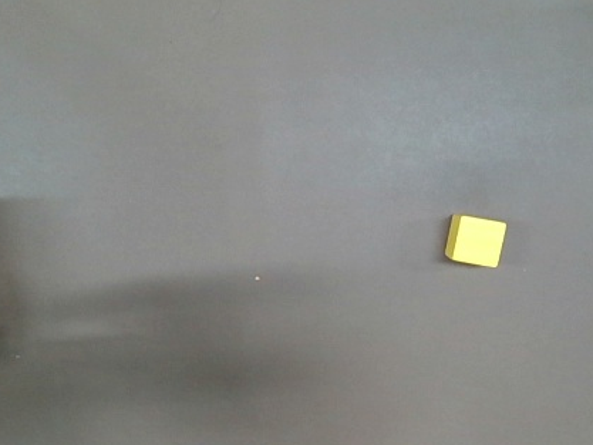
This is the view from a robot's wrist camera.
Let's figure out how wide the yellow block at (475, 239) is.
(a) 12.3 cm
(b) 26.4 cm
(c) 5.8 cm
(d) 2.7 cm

c

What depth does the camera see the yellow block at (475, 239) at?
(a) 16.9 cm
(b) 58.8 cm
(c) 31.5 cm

b

